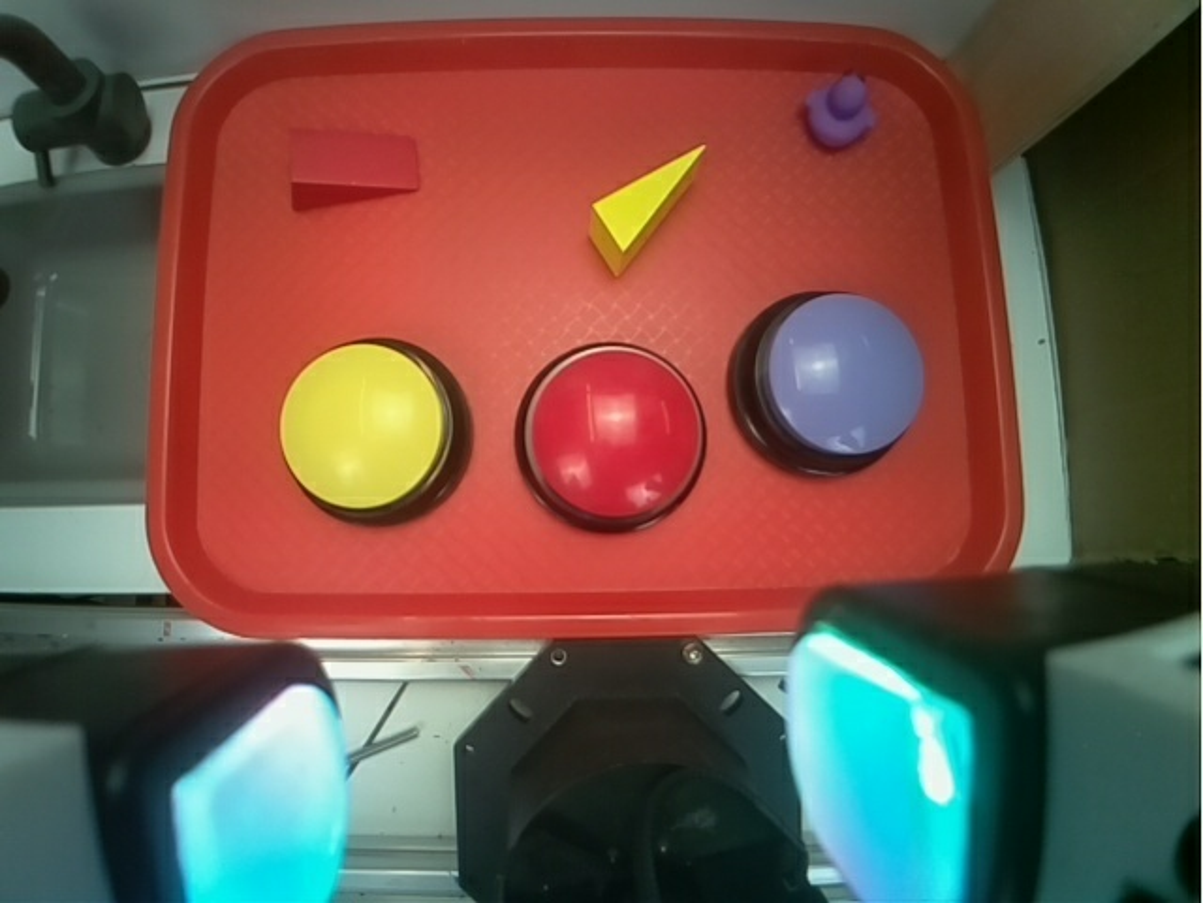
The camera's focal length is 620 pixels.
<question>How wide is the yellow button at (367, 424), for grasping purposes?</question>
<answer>0.07 meters</answer>
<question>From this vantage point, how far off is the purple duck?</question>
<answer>0.29 meters</answer>
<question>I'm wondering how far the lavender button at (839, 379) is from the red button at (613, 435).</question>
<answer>0.10 meters</answer>
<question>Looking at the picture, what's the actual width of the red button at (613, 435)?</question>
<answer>0.08 meters</answer>
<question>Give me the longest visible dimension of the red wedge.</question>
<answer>0.06 meters</answer>
